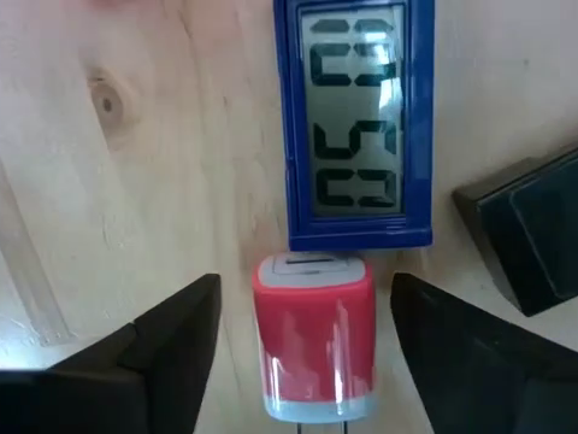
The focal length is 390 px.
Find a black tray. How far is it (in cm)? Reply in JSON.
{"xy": [572, 217], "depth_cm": 8.9}
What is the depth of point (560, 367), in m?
0.060
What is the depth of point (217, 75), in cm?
10.1
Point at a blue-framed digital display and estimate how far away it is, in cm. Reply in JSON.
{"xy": [355, 121], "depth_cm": 9.0}
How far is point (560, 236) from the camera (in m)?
0.090
